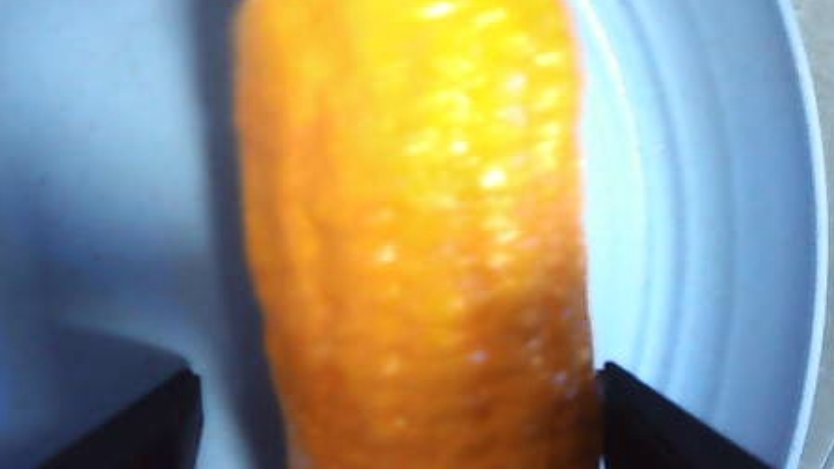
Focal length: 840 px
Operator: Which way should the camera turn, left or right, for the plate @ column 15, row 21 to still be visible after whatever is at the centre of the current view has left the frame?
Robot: Left
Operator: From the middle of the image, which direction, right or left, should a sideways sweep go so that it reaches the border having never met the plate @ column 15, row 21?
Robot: Right
